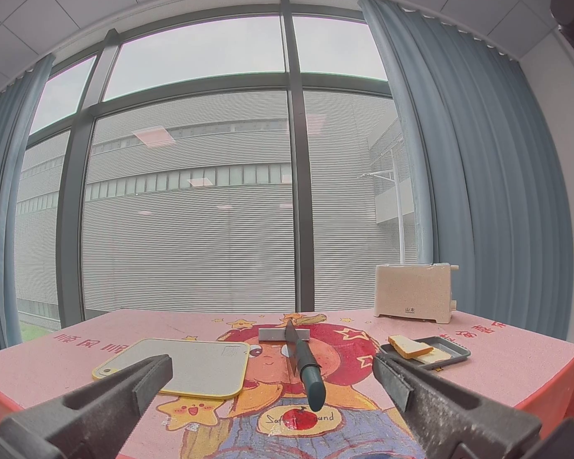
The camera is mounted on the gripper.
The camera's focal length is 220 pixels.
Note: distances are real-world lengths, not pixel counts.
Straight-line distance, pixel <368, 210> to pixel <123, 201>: 138 cm.
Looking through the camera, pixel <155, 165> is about 112 cm away.
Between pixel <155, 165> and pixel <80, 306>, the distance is 102 cm.
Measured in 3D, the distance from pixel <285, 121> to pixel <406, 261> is 99 cm.
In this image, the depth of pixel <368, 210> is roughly 113 cm.
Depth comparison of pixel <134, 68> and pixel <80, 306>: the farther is pixel <134, 68>.
